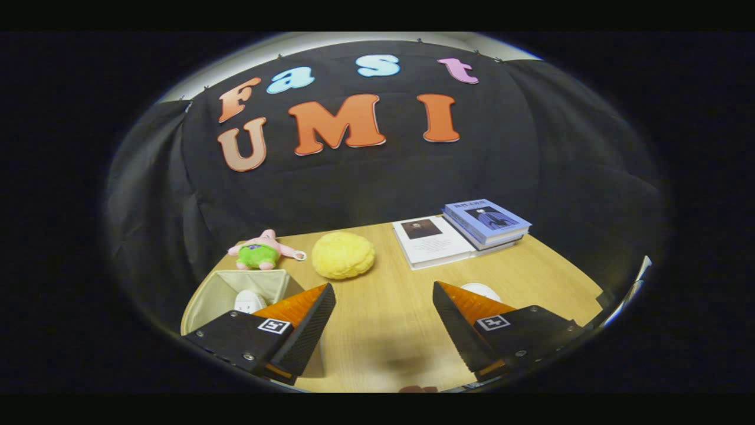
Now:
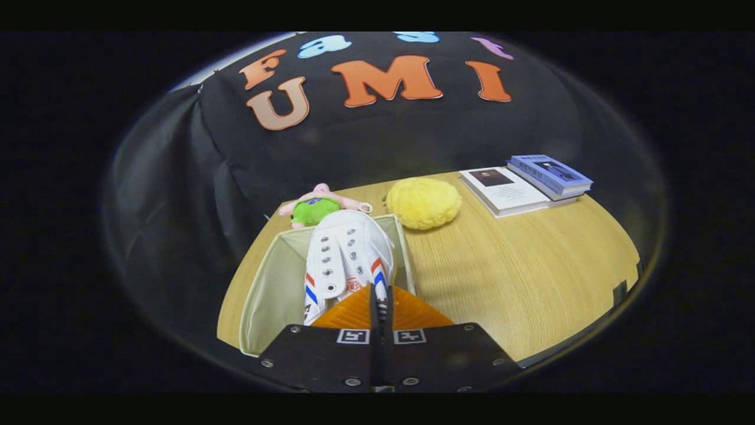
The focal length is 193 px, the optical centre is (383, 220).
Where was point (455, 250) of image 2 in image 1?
[361, 299]
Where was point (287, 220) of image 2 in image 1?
[234, 259]
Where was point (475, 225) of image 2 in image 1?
[389, 276]
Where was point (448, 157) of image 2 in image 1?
[390, 206]
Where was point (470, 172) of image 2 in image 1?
[402, 223]
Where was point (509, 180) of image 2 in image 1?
[438, 231]
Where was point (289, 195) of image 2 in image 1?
[249, 233]
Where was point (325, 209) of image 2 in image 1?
[262, 254]
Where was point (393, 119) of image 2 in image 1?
[338, 167]
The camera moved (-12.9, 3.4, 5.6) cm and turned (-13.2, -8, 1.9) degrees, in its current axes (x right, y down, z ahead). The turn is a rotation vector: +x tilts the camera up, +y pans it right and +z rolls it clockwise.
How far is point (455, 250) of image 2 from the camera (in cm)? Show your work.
In image 1: (361, 299)
Lens distortion: too large to triangulate
Depth by eye: about 36.1 cm
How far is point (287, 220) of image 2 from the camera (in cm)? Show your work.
In image 1: (234, 259)
Lens distortion: too large to triangulate
Depth by eye: about 60.1 cm
